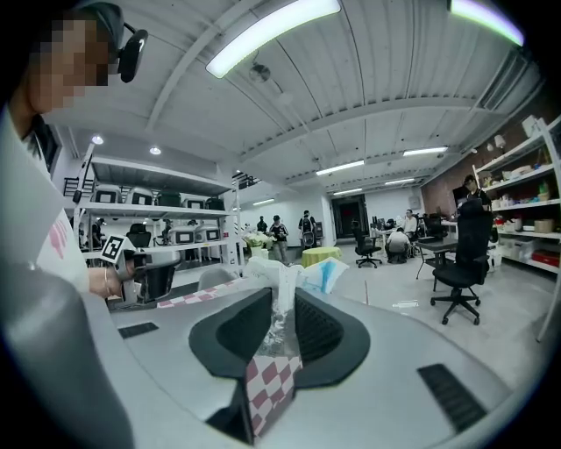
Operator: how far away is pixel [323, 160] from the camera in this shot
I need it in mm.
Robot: roughly 3477 mm
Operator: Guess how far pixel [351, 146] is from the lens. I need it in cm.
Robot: roughly 280.4 cm
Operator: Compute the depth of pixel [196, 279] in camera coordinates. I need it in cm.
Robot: roughly 138.7 cm
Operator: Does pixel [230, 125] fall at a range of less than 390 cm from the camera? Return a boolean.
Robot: true
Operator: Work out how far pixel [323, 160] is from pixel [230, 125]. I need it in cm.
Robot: roughly 259.3 cm
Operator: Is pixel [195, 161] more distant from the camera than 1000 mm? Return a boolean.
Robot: true
